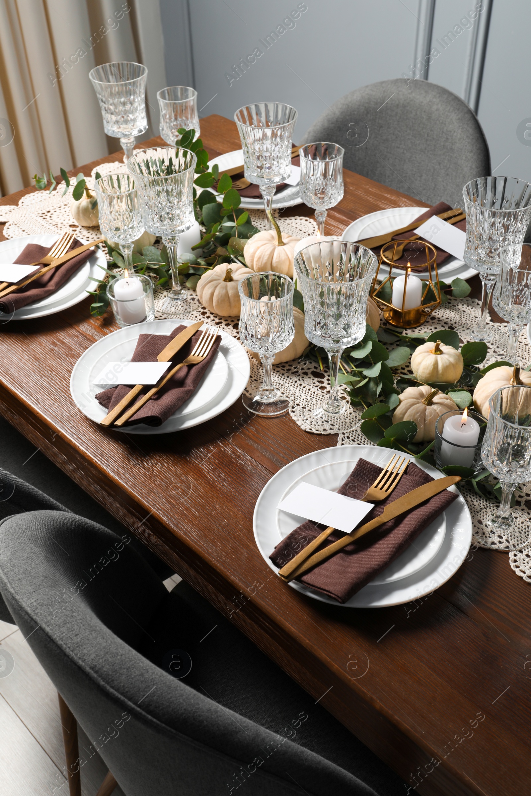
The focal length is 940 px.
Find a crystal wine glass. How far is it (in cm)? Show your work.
Location: (334, 301)
Endpoints: (333, 415), (338, 239)
Size in the image = √((338 - 333)² + (415 - 239)²) = 176 px
Physical size ≈ 21.5 cm
Distance from the camera = focal length · physical size / size in the image = 940 · 21.5 / 176 = 114.8 cm
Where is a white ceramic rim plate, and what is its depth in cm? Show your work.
Location: (376, 588)
Endpoints: (264, 488), (457, 567)
Size in the image = √((457 - 264)² + (567 - 488)²) = 209 px
Physical size ≈ 22.7 cm
Distance from the camera = focal length · physical size / size in the image = 940 · 22.7 / 209 = 102.1 cm
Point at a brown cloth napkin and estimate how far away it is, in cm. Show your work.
Location: (369, 544)
Endpoints: (301, 581), (447, 490)
Size in the image = √((447 - 301)² + (581 - 490)²) = 172 px
Physical size ≈ 18.5 cm
Distance from the camera = focal length · physical size / size in the image = 940 · 18.5 / 172 = 101.1 cm
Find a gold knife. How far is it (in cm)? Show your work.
Location: (377, 521)
Endpoints: (282, 577), (458, 475)
Size in the image = √((458 - 282)² + (577 - 475)²) = 203 px
Physical size ≈ 22.5 cm
Distance from the camera = focal length · physical size / size in the image = 940 · 22.5 / 203 = 104.2 cm
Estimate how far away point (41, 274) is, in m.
1.48
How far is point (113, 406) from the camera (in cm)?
120.6
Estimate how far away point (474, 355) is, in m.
1.25
